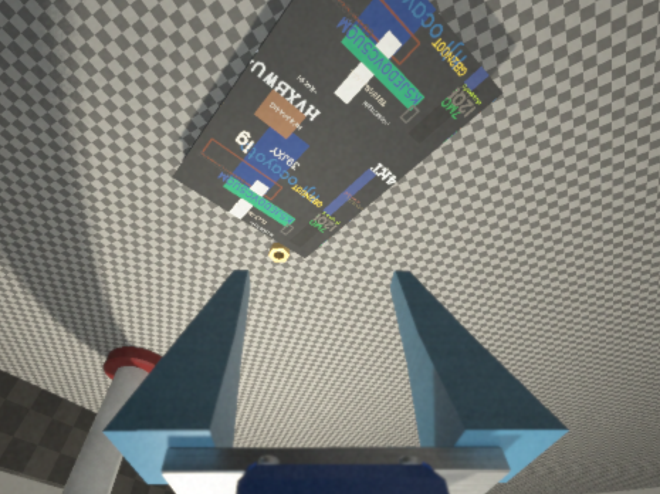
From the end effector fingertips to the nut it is 22.2 cm.
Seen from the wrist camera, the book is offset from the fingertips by 1.7 cm to the right.
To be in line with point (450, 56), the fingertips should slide 8.8 cm to the right.
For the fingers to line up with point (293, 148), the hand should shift 1.5 cm to the left.
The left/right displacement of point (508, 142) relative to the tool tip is 16.6 cm to the right.
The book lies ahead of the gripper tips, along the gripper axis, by 13.8 cm.
